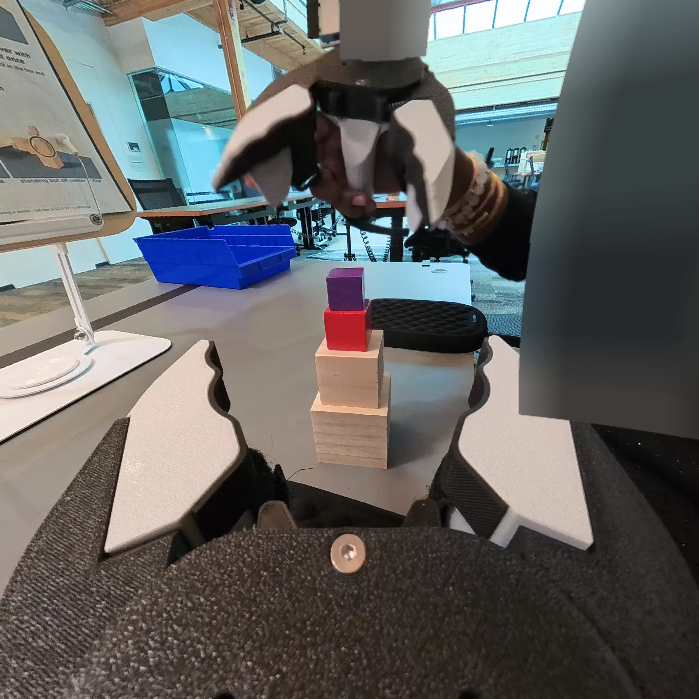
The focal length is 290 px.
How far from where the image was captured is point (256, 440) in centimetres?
24.0

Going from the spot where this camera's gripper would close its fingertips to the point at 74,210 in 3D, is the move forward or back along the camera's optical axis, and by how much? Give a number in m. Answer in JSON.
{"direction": "forward", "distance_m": 0.177}

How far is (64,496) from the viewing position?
63mm

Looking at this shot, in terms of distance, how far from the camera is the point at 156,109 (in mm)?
4528

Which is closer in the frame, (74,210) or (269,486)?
(269,486)

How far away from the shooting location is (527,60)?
4.990 m

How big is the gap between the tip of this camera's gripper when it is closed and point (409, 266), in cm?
60.2

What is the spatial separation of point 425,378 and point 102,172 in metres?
0.450

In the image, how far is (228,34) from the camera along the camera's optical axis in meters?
3.604

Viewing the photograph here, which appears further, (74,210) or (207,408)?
(74,210)

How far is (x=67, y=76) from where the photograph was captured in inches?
13.10

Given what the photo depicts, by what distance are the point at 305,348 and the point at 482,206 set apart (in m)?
0.246

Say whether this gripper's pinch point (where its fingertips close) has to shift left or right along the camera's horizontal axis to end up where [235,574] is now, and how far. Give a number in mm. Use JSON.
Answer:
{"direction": "left", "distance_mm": 18}

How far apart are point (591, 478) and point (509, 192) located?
308mm

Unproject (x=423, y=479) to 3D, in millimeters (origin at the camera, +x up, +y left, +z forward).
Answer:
(-89, -51, 200)

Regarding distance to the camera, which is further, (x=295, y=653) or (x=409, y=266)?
(x=409, y=266)

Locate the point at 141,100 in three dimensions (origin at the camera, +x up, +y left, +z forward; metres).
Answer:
(3.822, 3.196, 4.505)

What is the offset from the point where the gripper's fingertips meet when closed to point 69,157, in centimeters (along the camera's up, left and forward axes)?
(20.5, 31.0, 18.0)

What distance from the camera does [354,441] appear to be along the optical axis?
20.1cm

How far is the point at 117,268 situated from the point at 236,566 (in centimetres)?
533.9

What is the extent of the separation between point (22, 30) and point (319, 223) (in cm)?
477.7

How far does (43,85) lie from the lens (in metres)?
0.311

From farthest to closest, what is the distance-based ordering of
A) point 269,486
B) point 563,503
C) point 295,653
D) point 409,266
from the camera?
point 409,266
point 269,486
point 563,503
point 295,653

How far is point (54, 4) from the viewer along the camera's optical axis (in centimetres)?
348.2

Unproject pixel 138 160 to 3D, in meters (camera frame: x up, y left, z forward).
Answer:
(2.970, 3.313, 4.597)

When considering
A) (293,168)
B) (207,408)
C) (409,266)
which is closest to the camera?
(207,408)

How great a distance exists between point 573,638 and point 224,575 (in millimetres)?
52
